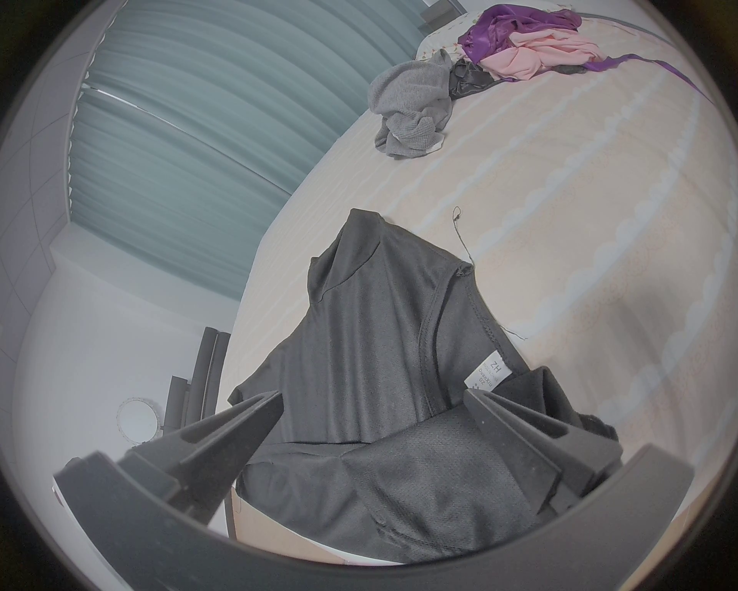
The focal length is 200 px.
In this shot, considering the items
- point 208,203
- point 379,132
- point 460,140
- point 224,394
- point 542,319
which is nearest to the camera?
point 542,319

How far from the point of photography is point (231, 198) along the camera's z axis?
134.3 centimetres

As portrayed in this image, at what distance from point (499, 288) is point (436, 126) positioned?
0.30 m

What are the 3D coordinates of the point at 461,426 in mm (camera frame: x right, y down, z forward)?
(61, 87, 110)

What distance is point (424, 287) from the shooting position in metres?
0.18

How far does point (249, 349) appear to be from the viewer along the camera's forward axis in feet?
1.76

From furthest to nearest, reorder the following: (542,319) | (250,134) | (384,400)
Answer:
1. (250,134)
2. (384,400)
3. (542,319)

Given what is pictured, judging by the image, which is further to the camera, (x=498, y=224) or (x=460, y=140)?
(x=460, y=140)

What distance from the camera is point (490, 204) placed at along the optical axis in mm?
162

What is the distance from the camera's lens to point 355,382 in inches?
7.60

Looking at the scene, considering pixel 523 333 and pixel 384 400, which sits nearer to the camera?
pixel 523 333

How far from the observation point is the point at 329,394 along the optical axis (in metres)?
0.21

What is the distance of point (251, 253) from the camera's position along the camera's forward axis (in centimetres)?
182.0

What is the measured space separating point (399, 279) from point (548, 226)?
14.1 centimetres

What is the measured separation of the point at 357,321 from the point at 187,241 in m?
2.27

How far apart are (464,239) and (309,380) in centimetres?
25.2

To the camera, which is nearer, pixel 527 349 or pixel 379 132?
pixel 527 349

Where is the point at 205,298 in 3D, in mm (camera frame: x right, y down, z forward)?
(-1986, 37, 2010)

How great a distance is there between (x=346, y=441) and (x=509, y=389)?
0.522 ft

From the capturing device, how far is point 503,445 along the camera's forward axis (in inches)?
2.16

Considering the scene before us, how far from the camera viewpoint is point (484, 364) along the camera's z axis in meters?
0.12

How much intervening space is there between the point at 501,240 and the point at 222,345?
2.53m

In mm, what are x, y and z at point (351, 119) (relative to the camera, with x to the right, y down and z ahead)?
(-117, -1198, 1086)
